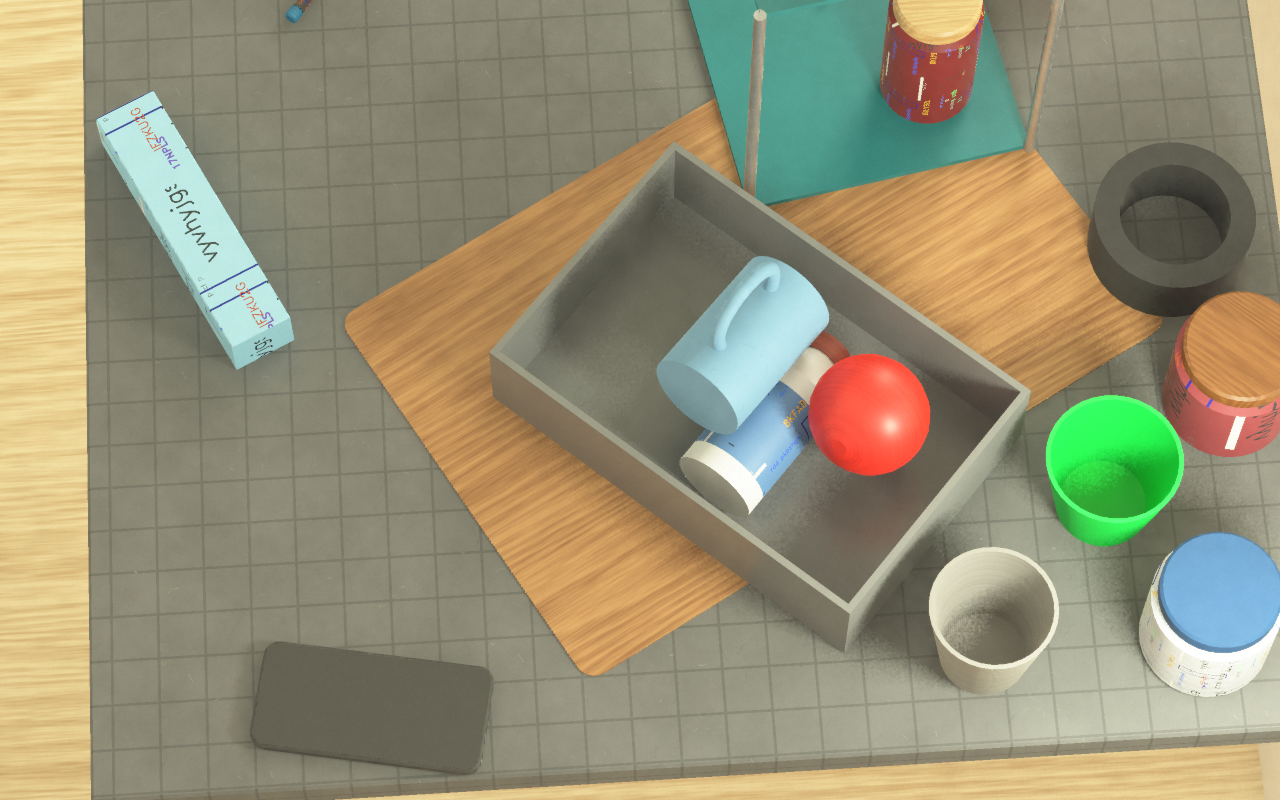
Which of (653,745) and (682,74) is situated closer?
(653,745)

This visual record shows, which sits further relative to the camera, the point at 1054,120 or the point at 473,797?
the point at 473,797

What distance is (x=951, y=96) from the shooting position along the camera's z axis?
9.123ft

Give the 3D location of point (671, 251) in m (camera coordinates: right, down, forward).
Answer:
(0.022, -0.103, 2.781)

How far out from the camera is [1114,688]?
2.659m

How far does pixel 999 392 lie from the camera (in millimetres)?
2685

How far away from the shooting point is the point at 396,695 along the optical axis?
8.688 feet

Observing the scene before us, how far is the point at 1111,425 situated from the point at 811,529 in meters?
0.212

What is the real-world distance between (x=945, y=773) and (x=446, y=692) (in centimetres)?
104.6

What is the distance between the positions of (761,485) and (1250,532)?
33.4 cm

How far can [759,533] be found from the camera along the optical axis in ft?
8.851

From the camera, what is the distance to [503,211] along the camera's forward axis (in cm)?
279.7

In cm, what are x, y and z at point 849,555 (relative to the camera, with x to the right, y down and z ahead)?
(14.0, 10.4, 269.2)

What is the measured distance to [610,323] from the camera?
2.759m

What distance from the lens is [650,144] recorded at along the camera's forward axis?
9.241ft

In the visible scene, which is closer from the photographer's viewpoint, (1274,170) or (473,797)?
(1274,170)

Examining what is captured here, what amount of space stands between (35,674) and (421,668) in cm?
106.7
